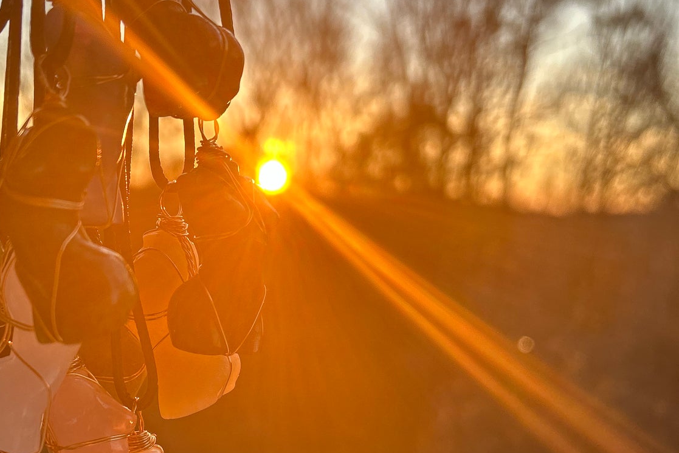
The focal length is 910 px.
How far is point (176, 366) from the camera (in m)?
0.234
